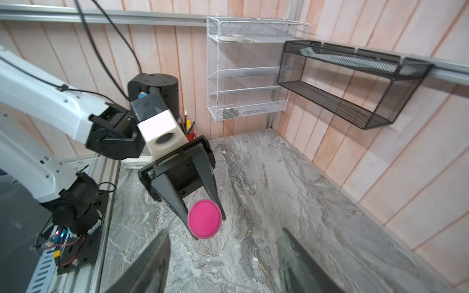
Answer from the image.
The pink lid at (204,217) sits 2.7 inches from the gripper's fingertips.
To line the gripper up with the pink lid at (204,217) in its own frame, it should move 0.8 inches left and 1.6 inches down.
